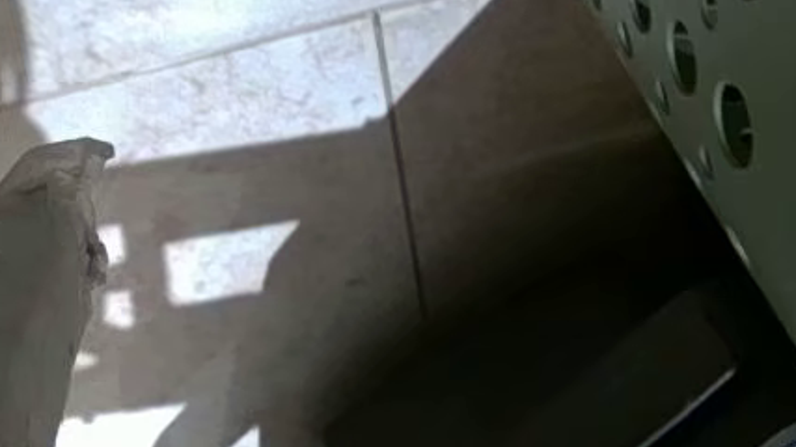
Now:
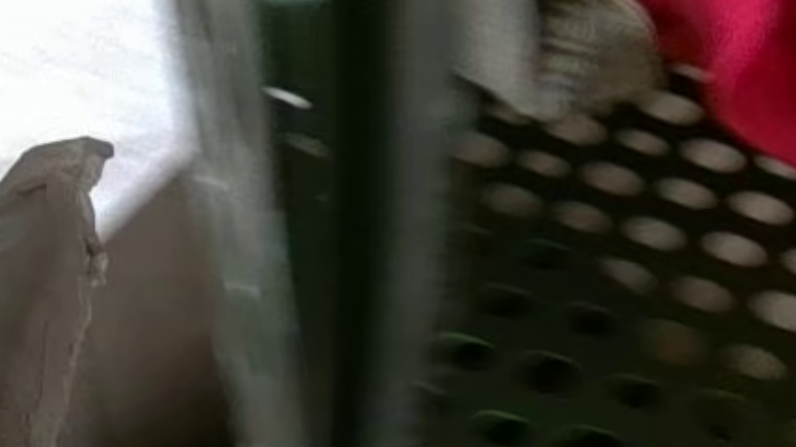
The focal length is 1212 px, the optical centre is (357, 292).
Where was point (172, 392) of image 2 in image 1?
[488, 227]
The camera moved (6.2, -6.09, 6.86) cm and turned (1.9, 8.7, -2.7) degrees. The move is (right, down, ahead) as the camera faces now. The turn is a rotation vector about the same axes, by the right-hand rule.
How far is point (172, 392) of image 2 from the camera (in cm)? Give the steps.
Same point in image 1: (488, 227)
Lens distortion: small
Corrected for the turn = (488, 227) rotated by (-1.9, -8.7, 2.7) degrees = (305, 269)
Parallax in x = 305 - 172 = 133 px
Pixels from centre = 305 - 357 = -52 px
Depth = (focal length * move right - pixels from centre * move ahead) / parallax = (1212 * 6.2 - (-52) * 6.86) / 133 = (7514.4 - (-356.72)) / 133 = 7871.12 / 133 = 59.2 cm
